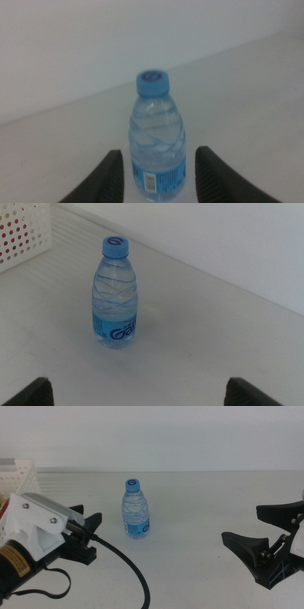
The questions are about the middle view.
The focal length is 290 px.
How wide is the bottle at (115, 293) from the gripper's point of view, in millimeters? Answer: 60 mm
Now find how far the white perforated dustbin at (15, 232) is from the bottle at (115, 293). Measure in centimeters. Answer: 28.3 cm
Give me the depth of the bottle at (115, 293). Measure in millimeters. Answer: 370 mm
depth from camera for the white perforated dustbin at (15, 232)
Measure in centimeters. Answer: 53.8 cm
